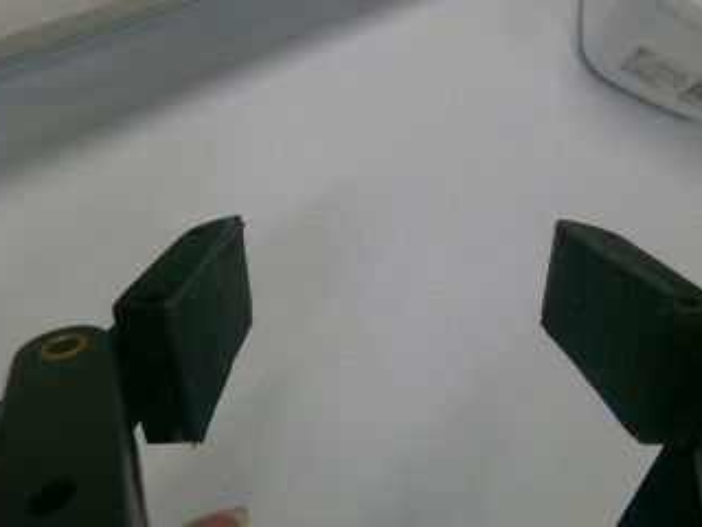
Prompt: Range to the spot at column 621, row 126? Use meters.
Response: ~0.278 meters.

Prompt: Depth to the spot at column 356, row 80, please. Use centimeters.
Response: ~23.5 centimeters.

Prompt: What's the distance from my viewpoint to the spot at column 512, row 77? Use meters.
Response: ~0.267 meters.

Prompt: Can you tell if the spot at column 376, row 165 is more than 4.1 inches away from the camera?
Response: Yes.

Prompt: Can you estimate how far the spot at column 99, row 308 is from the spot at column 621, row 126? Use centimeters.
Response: ~28.9 centimeters.

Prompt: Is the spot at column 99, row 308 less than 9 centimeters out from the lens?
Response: No.

